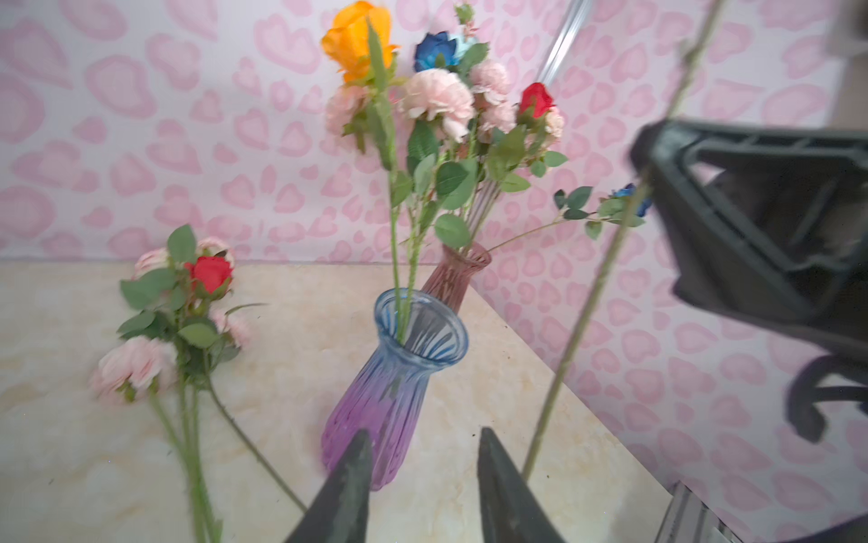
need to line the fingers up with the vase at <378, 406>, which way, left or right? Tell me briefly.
Going by the photo, left.
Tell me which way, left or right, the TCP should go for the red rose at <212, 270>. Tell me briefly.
Should be left.
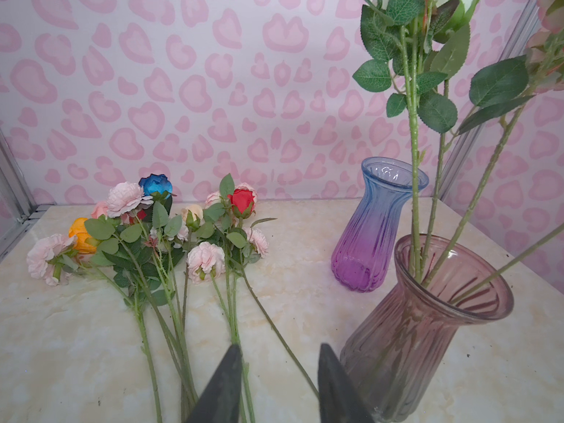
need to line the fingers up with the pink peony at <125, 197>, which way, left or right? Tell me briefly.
Going by the photo, left.
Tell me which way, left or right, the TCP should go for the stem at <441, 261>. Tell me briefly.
Should be right.
